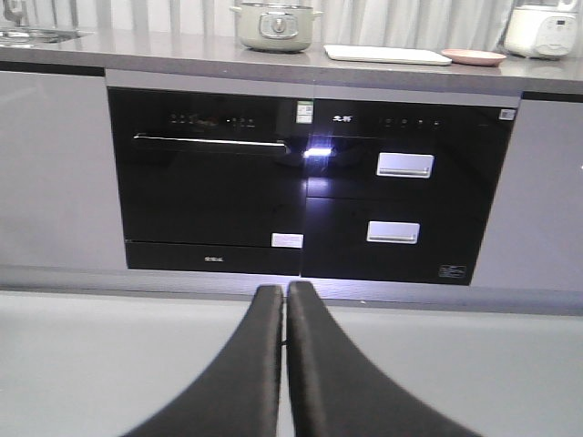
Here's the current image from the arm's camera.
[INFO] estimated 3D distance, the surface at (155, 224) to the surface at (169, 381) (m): 0.48
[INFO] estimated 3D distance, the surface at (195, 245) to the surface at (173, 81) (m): 0.53
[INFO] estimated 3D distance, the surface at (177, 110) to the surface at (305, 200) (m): 0.48
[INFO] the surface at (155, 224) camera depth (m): 1.45
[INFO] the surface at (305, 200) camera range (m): 1.43
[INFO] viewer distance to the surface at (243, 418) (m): 0.06
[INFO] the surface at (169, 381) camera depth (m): 1.25
